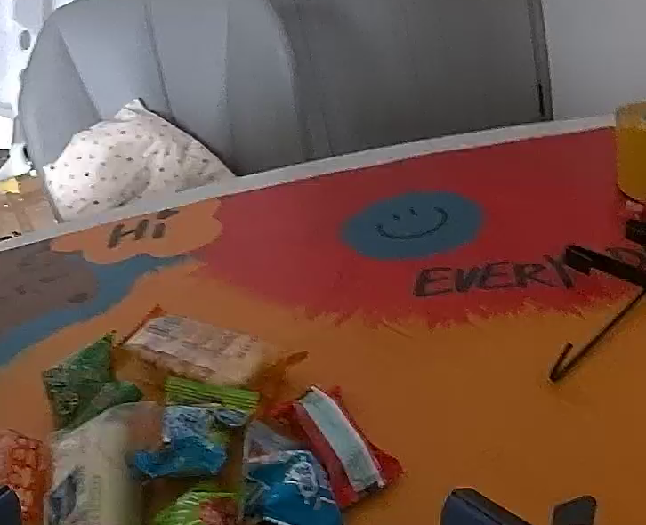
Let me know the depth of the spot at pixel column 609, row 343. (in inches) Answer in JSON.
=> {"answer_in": 12}
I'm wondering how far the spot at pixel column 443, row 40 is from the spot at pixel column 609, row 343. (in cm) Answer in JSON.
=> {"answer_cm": 177}
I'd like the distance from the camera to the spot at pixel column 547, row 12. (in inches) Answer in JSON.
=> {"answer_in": 70}
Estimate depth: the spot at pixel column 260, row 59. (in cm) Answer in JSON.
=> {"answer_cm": 100}
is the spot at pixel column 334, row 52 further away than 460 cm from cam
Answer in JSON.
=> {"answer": false}
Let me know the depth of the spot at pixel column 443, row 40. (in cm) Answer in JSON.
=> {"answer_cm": 192}
